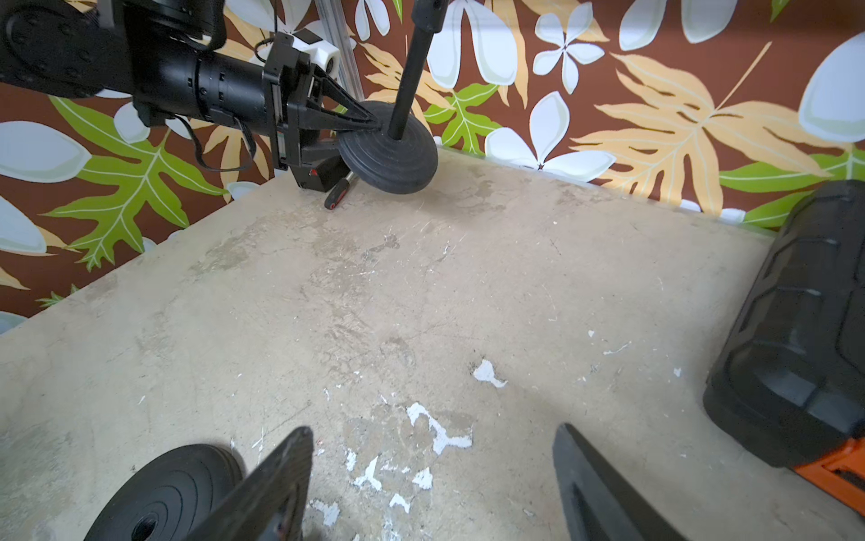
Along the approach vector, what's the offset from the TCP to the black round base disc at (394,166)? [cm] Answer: 25.6 centimetres
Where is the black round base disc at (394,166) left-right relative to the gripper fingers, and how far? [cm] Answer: left 3.9 centimetres
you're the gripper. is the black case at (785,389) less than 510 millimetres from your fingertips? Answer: yes
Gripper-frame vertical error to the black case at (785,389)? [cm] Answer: down 5.3 centimetres
